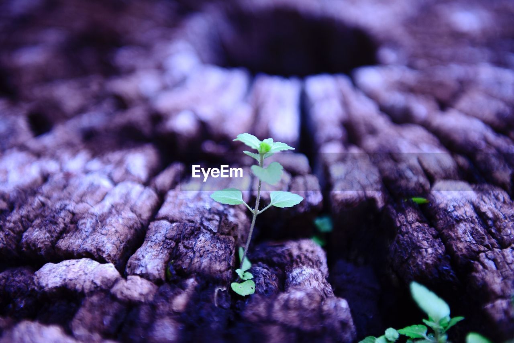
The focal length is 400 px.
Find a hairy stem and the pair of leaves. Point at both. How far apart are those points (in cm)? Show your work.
Hairy stem: at (254, 215), depth ≈ 10.8 cm
Pair of leaves: at (273, 195), depth ≈ 10.9 cm
Difference across the image ≈ 0.7 cm
Depth difference = 10.9 - 10.8 = 0.1 cm
Distance = √(difference across the image² + depth difference²) = √(0.7² + 0.1²) = 0.7 cm
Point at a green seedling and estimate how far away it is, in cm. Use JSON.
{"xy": [275, 199], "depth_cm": 10.8}
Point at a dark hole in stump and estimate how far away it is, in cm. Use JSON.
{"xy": [291, 44], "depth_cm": 22.9}
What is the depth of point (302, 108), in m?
0.165
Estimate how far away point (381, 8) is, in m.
0.217
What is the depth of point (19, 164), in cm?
12.8
